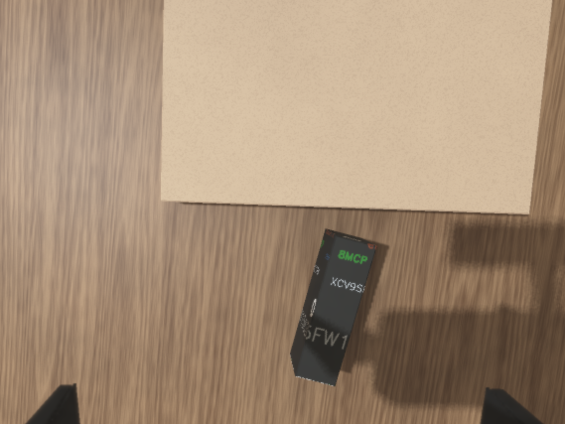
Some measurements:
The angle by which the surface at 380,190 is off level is 0 degrees.
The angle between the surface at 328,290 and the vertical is 90 degrees.
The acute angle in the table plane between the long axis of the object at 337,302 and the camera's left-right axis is 75 degrees.
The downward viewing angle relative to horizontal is 85 degrees.
